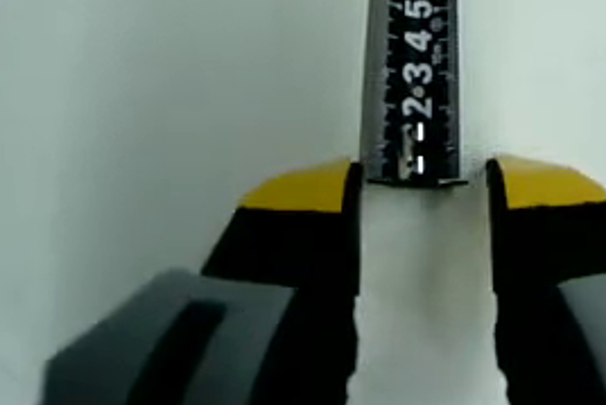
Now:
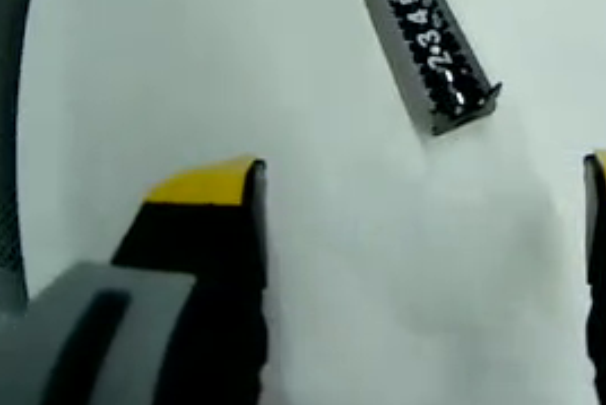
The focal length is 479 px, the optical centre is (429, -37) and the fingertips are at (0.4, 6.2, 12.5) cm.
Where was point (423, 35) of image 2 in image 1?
[414, 30]
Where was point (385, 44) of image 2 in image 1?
[372, 11]
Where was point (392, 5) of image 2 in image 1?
out of view
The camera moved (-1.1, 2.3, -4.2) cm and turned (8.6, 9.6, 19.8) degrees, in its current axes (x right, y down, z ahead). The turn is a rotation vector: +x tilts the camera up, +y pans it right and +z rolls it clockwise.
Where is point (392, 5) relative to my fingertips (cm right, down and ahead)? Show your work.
Same point in image 1: out of view, so can't triangulate
Depth by eye ≈ 17.8 cm
Right of the camera = (x - centre x) × depth / focal length = (392 - 429) × 17.8 / 479 = -1.4 cm
Down from the camera = (y - centre y) × depth / focal length = (5 - (-37)) × 17.8 / 479 = 1.6 cm
From the fingertips = (right, down, depth) - fingertips = (-1.4, 1.6, 17.8) - (0.4, 6.2, 12.5) = (-1.8, -4.6, 5.3) cm
Between the fingers? no
